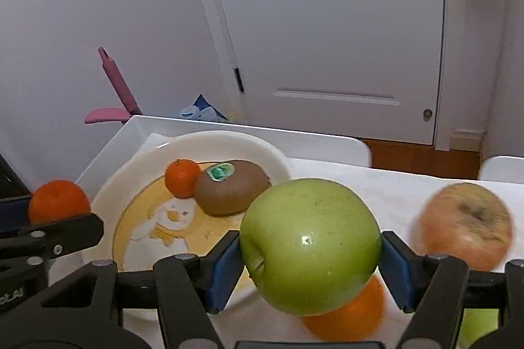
Operator: If I put my fingers on the right side of the green apple at pixel column 311, row 245, from the camera's view, are they between the green apple at pixel column 311, row 245 and the red-yellow apple at pixel column 465, row 224?
Robot: yes
Operator: Which statement about distance from the camera is false: the green apple at pixel column 311, row 245 is nearer or the red-yellow apple at pixel column 465, row 224 is nearer?
Robot: the red-yellow apple is nearer
Operator: Tapping the red-yellow apple at pixel column 465, row 224 on its right edge sends it which way, away from the centre or toward the centre of the image?
Robot: toward the centre
Operator: Which thirds line would the plate at pixel column 109, row 192 have to cross the centre of the frame to reach: right or left?
Robot: right
Operator: Does the green apple at pixel column 311, row 245 fail to be farther from the lens than the red-yellow apple at pixel column 465, row 224?
Robot: yes
